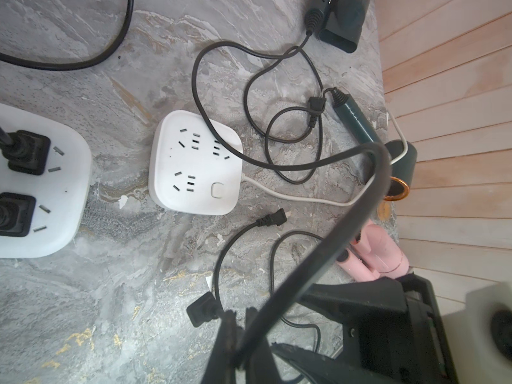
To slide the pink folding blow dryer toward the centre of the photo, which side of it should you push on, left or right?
right

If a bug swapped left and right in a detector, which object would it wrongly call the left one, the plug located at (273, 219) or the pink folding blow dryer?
the pink folding blow dryer

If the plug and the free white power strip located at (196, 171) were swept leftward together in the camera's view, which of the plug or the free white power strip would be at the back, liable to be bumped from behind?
the plug

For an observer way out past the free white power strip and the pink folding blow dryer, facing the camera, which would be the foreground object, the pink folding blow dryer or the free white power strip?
the pink folding blow dryer

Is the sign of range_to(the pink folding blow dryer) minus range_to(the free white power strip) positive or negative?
positive

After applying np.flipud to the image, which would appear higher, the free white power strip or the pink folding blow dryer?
the pink folding blow dryer

